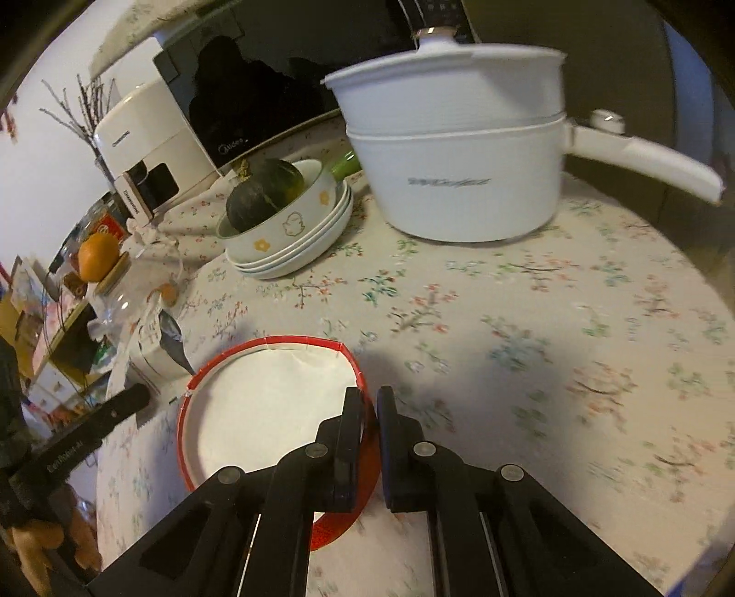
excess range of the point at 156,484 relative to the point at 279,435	6.2 centimetres
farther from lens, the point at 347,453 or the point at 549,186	The point at 549,186
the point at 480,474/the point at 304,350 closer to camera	The point at 480,474
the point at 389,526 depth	13.3 centimetres
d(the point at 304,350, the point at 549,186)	24.0 centimetres
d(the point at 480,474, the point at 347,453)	3.9 centimetres
